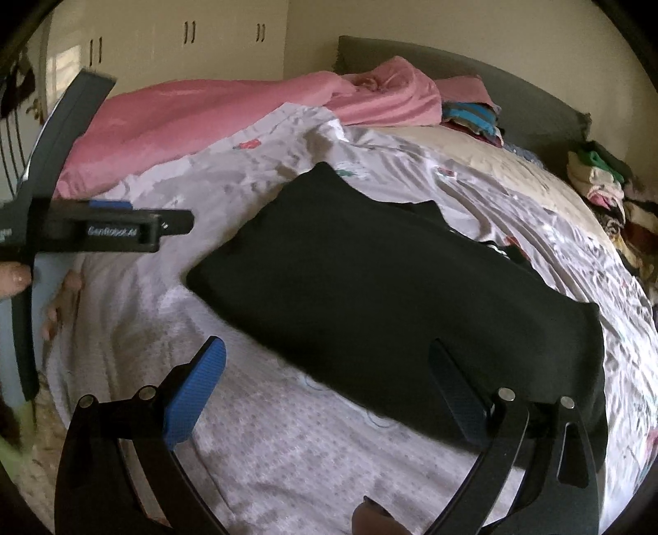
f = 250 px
How far does the surface at <243, 254> lie from the point of view of this shot in millimetres? Approximately 204 mm.
Could you tell me how far apart the surface at <327, 447> and the surface at <496, 280> really are in millimetres? Close to 227 mm.
Report the depth value at the surface at <201, 70>. In millimetres, please. Maybe 1462 mm.
What's the spatial distance between the surface at <243, 254> and the surface at <285, 137> in millimetres? Approximately 487 mm.
